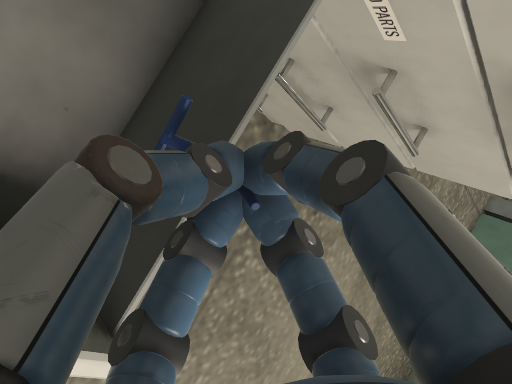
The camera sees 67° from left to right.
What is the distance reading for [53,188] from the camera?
0.265 ft

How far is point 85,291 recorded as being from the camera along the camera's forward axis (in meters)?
0.067

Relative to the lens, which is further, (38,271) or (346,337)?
(346,337)

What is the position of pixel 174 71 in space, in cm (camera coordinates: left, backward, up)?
(7.2, -34.2, 10.7)

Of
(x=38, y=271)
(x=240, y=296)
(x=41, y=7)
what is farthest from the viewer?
(x=240, y=296)

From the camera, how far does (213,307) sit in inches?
48.31

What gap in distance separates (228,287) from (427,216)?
121.0 cm

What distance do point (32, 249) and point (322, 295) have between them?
4.17 inches

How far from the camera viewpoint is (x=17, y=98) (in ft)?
0.972

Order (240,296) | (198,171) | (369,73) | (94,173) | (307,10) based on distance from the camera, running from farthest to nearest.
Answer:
1. (240,296)
2. (369,73)
3. (307,10)
4. (198,171)
5. (94,173)

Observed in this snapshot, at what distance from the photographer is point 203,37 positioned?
336 millimetres

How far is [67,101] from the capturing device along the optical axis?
319 mm

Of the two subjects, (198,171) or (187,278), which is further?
(187,278)

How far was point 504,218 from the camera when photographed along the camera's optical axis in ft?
8.292

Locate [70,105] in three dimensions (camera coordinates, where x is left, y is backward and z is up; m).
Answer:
(0.155, -0.322, 0.072)

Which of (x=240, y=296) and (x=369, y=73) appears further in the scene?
(x=240, y=296)

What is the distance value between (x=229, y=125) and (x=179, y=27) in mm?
155

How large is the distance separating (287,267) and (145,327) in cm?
5.7

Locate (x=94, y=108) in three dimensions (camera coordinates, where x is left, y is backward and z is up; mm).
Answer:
(140, -334, 72)

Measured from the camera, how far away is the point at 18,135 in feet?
1.000

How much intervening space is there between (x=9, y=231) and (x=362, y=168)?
0.077 m

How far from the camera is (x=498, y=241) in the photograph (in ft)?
7.919

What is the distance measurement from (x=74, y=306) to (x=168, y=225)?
194mm
